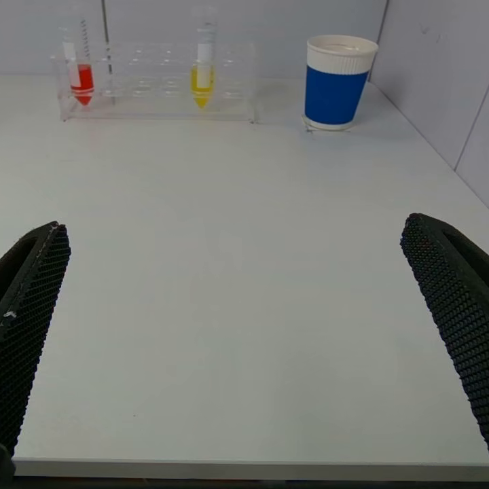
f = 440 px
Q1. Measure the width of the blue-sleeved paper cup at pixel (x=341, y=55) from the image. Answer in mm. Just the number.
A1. 63

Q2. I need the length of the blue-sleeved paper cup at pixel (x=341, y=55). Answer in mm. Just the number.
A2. 108

